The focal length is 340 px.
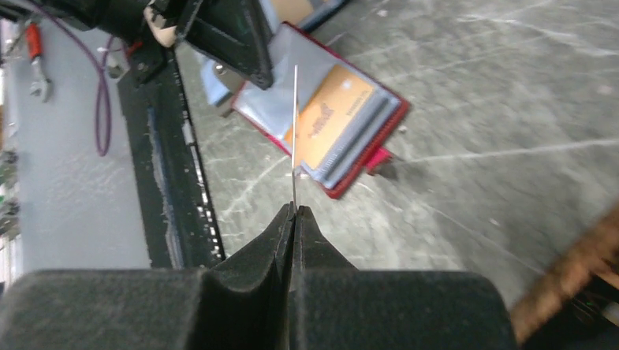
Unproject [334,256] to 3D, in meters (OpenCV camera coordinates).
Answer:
(0.007, 0.021, 0.089)

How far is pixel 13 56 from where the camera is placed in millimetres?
822

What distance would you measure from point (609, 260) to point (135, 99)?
0.546m

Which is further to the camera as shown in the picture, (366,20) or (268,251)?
(366,20)

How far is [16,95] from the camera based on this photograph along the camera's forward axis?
2.549 ft

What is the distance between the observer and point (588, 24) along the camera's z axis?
0.225 m

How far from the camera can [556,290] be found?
0.508 feet

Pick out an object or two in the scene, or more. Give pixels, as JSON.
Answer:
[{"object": "card", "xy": [296, 125]}]

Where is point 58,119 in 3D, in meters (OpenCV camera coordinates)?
(-0.474, -0.105, 0.639)

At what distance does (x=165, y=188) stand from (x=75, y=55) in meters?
0.407

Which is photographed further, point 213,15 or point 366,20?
point 366,20

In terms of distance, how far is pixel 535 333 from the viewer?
216 mm

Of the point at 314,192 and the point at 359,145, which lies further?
the point at 314,192

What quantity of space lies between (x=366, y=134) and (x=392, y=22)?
0.346 feet

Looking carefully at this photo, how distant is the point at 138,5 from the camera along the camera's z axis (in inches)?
19.32

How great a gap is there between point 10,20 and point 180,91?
71.9 centimetres

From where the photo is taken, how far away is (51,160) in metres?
0.629

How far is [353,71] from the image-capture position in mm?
300
